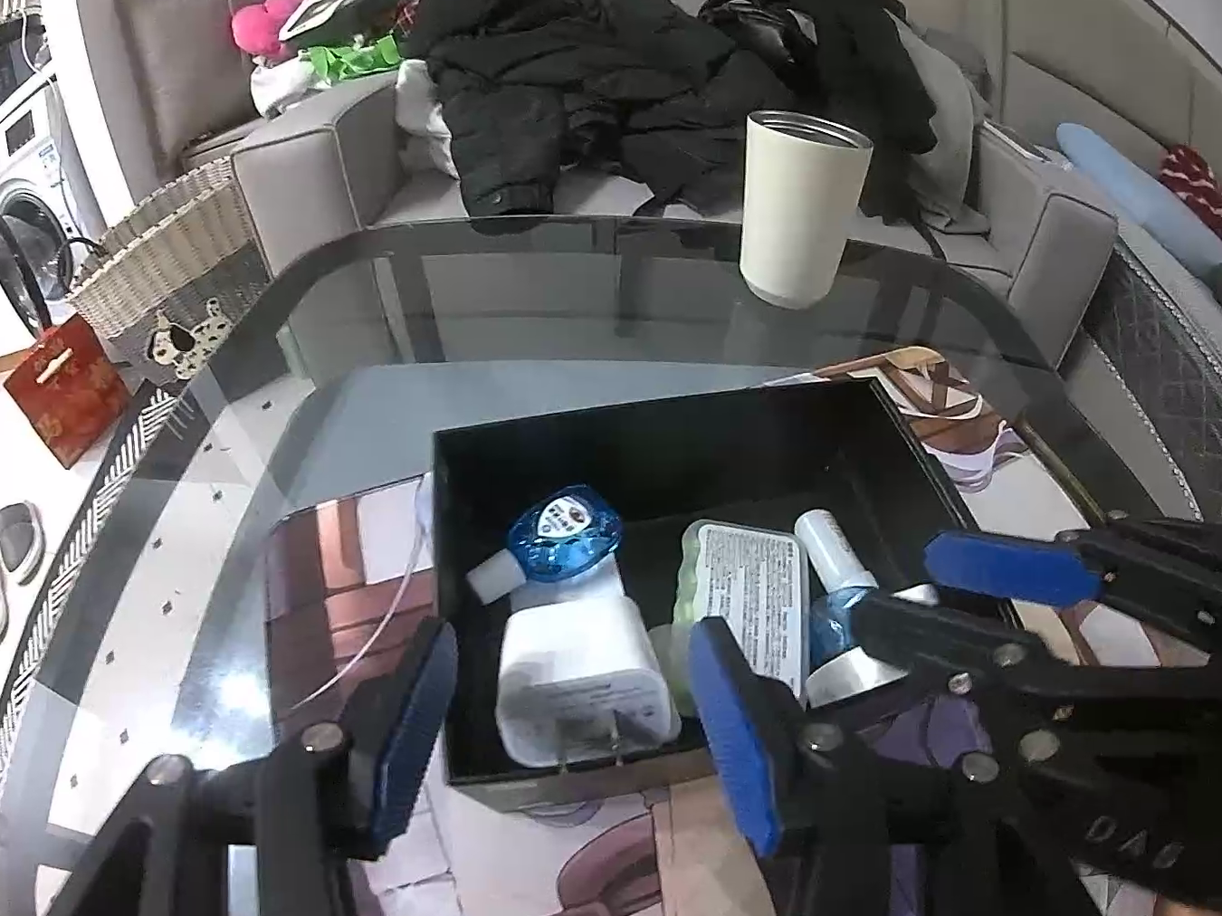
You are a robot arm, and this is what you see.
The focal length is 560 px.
[request] Please state which is smaller in reality, the cream tumbler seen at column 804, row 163 or the smaller white charger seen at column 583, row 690.
[reply] The smaller white charger.
[request] As the image shows it, is the cream tumbler left or right of the smaller white charger?
[reply] Right.
[request] To bring the cream tumbler over to the smaller white charger, does the robot need to move it down or up in the image?
[reply] Down.
[request] To be at the smaller white charger, must the cream tumbler go farther from the camera or closer to it?
[reply] Closer.
